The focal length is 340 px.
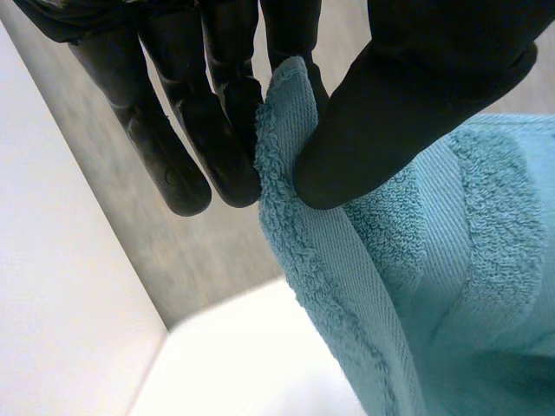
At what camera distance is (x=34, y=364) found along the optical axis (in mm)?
340

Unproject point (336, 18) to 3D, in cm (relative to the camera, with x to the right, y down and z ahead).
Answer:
(10.0, -32.8, 57.6)

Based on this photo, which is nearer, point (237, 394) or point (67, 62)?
point (237, 394)

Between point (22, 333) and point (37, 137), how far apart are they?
300mm

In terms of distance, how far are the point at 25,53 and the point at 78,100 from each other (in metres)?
0.101

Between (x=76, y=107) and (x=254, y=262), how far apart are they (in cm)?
41.1

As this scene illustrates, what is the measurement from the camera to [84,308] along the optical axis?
0.444 m

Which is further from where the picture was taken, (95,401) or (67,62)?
(67,62)

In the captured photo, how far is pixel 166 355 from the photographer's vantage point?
21.54 inches

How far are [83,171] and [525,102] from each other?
2.651 ft

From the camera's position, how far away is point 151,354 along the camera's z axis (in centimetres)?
55.0

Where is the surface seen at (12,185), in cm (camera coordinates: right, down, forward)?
(-32.6, -3.1, 41.3)

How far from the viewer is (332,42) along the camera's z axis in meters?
0.582

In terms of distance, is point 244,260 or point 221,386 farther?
point 244,260

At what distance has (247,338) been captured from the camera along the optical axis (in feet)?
1.613

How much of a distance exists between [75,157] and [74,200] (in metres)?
0.103

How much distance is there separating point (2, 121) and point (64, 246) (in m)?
0.181

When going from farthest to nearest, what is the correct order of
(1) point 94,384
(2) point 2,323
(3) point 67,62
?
(3) point 67,62 → (1) point 94,384 → (2) point 2,323

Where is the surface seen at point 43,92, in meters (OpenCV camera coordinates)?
(-0.389, -0.197, 0.559)

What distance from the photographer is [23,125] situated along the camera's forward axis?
0.481 meters

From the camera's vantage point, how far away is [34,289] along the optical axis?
0.378 meters

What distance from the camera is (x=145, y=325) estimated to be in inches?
22.54

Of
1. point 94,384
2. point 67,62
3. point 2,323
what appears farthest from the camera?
point 67,62
